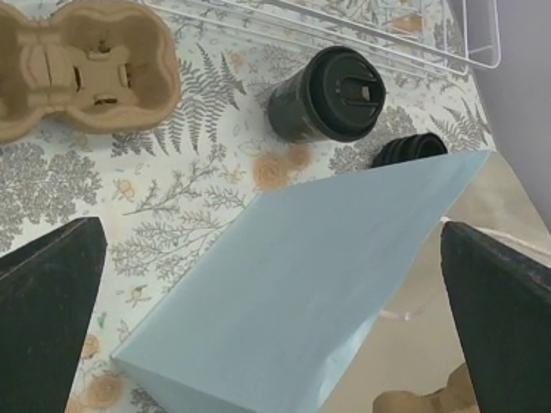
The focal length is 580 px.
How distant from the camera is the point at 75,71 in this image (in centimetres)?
47.5

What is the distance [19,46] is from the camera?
1.386 feet

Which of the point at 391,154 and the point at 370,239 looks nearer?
the point at 370,239

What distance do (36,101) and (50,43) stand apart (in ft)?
0.154

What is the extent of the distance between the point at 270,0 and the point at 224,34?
62mm

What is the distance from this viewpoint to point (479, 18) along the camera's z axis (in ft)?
2.615

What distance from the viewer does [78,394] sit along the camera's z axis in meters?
0.474

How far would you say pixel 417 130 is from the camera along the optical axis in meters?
0.720

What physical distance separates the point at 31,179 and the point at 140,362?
17.1cm

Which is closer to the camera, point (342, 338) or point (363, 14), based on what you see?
point (342, 338)

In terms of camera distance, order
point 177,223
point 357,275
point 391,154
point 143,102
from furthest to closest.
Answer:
point 391,154, point 177,223, point 143,102, point 357,275

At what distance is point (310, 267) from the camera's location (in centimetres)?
38.1

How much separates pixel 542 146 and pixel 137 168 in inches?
22.38

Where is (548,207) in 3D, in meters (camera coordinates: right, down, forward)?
(0.388, 0.001, 0.819)

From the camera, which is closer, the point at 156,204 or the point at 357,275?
the point at 357,275

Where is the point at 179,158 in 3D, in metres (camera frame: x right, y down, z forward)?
(-0.090, -0.045, 0.541)

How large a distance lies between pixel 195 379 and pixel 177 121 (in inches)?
10.37

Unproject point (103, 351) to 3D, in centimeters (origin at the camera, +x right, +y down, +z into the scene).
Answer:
(-14.2, 12.0, 48.8)

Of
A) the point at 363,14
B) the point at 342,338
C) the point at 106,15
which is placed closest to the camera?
the point at 342,338

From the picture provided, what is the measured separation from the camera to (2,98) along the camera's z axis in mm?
440

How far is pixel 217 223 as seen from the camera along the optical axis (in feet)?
1.823

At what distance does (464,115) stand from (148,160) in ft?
1.492

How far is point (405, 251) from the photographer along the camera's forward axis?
324 mm
